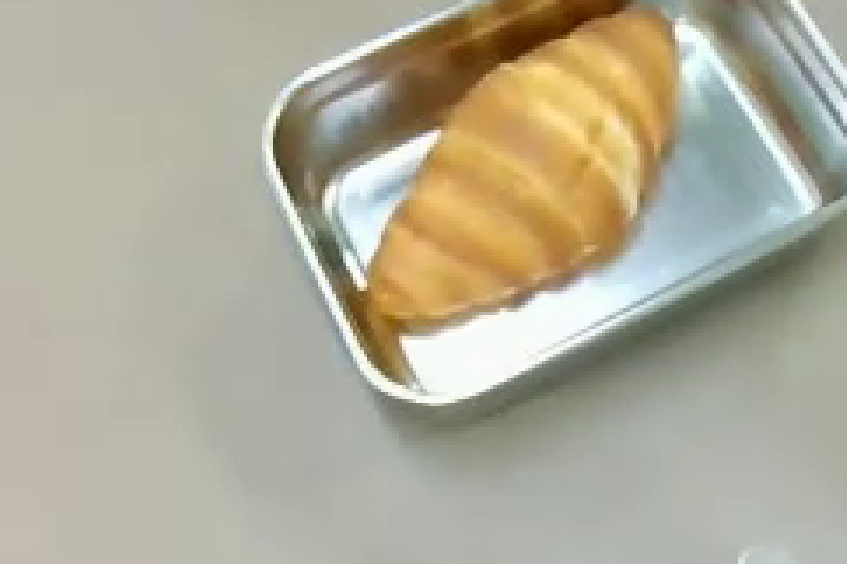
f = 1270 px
Can you estimate how wide the golden croissant-shaped bread at pixel <530, 190> actually is?
1. 4 centimetres 2. 7 centimetres
2. 7 centimetres
Roughly how long would you say the golden croissant-shaped bread at pixel <530, 190> is?
1. 11 centimetres 2. 25 centimetres 3. 5 centimetres 4. 2 centimetres
1. 11 centimetres
Tell me the distance from the camera to the golden croissant-shaped bread at pixel <530, 190>.
1. 42 centimetres 2. 28 centimetres
1. 42 centimetres
